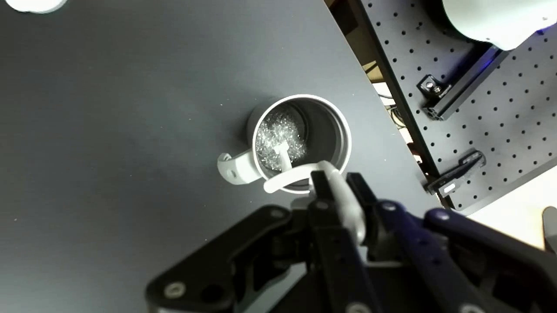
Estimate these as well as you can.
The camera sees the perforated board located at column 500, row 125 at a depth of 535 millimeters.
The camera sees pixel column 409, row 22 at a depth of 490 millimeters.
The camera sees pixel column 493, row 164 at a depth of 541 millimeters.
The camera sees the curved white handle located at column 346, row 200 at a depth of 138 millimeters.
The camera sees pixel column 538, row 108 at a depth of 535 millimeters.
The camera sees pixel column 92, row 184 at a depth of 481 millimeters.
